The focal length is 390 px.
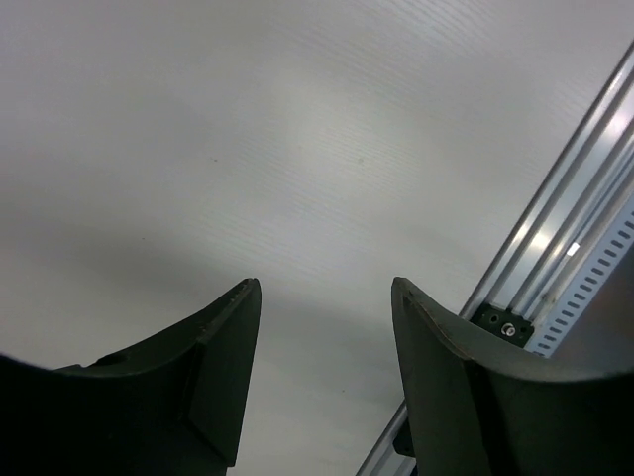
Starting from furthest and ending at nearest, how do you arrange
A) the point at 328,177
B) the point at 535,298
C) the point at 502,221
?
the point at 535,298 → the point at 502,221 → the point at 328,177

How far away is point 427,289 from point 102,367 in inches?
13.21

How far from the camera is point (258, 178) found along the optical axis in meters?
0.307

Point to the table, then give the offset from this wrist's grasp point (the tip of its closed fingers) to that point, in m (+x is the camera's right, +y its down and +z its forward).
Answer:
(297, 119), offset (-0.020, -0.110, 0.147)

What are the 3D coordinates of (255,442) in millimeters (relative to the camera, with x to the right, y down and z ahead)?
(-70, 214, 404)

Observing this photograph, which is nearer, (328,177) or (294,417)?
(328,177)

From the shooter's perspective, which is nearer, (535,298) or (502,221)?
(502,221)

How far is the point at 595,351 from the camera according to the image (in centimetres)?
43.7

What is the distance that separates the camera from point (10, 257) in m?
0.295

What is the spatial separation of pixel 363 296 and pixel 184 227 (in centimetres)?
16.9

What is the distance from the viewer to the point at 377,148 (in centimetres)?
31.5

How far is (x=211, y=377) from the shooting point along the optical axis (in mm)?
90

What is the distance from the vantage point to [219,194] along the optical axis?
1.005ft

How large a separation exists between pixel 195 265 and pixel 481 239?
0.852 feet

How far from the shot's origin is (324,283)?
351mm

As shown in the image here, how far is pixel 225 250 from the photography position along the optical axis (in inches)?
12.75

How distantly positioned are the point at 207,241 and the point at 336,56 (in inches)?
6.92

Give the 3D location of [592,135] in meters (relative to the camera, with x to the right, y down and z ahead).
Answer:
(0.243, -0.093, 0.343)
